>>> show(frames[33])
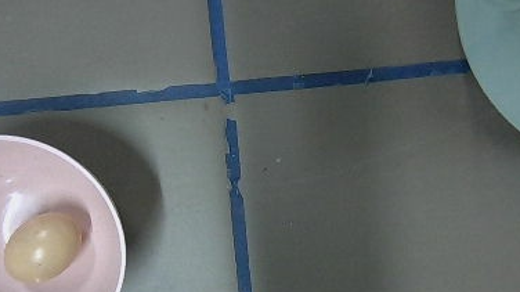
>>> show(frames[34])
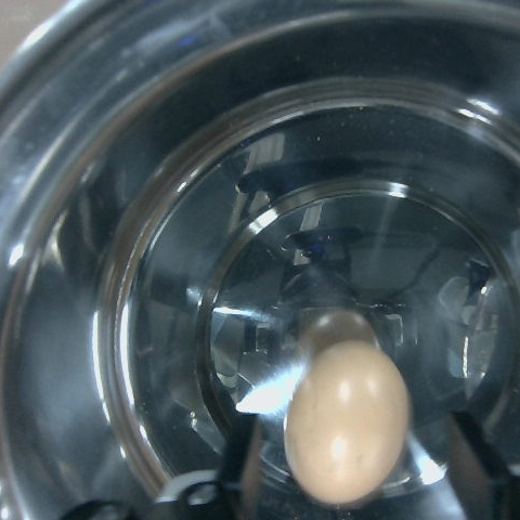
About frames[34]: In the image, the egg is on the right.
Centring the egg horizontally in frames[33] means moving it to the right.
